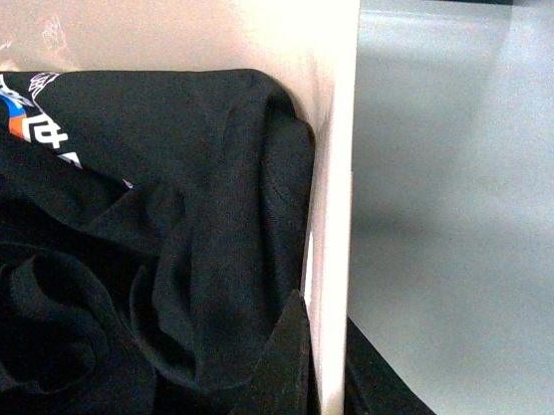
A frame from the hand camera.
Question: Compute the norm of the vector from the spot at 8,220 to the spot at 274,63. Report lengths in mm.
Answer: 196mm.

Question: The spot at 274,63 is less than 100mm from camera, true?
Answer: No.

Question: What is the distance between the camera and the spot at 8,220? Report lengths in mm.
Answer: 246mm.

